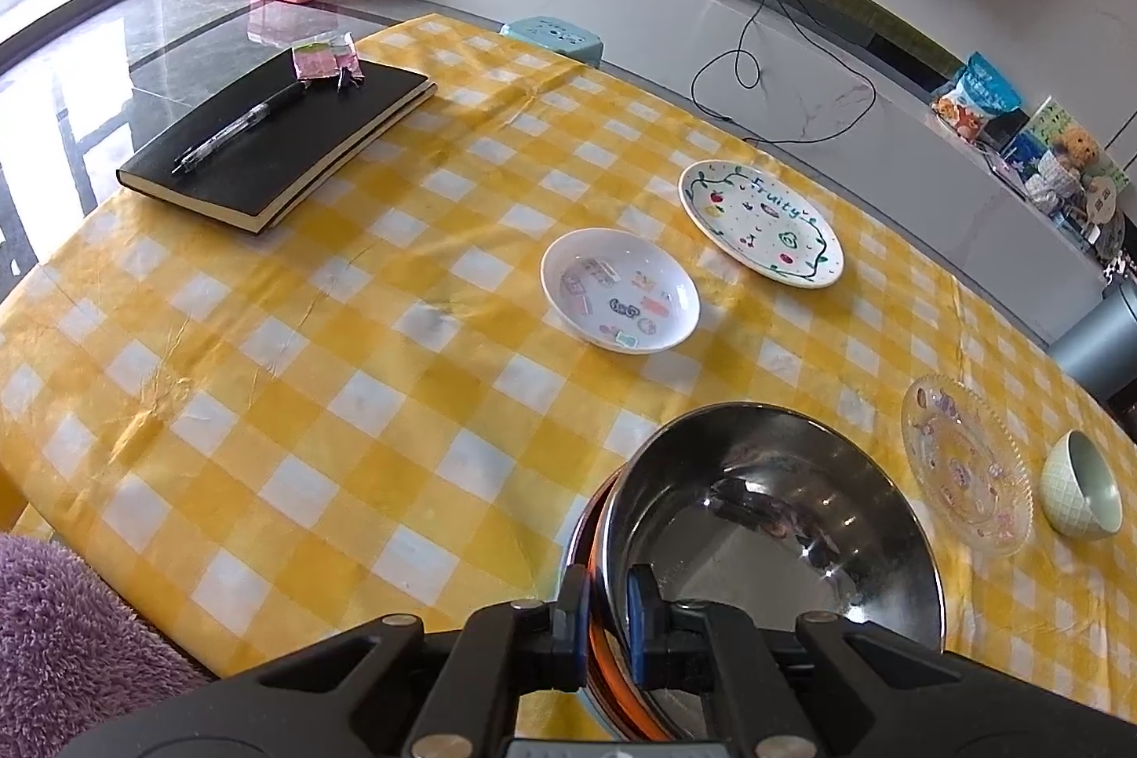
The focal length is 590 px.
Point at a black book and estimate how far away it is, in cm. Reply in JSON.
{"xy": [271, 165], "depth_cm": 28.7}
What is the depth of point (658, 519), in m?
0.181
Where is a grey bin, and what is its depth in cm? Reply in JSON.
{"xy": [1099, 339], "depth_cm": 121.6}
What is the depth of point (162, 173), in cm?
25.6
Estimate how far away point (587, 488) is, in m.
0.280
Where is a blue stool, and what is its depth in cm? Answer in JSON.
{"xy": [563, 38], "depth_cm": 108.5}
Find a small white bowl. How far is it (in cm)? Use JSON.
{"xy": [620, 293], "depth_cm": 34.7}
